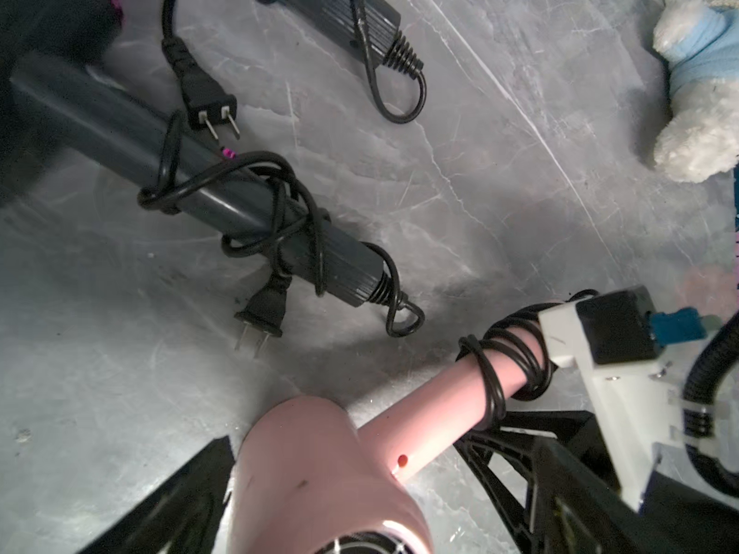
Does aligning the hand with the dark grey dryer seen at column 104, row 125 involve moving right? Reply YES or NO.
NO
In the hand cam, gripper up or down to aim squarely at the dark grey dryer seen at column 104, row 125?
Up in the wrist-cam view.
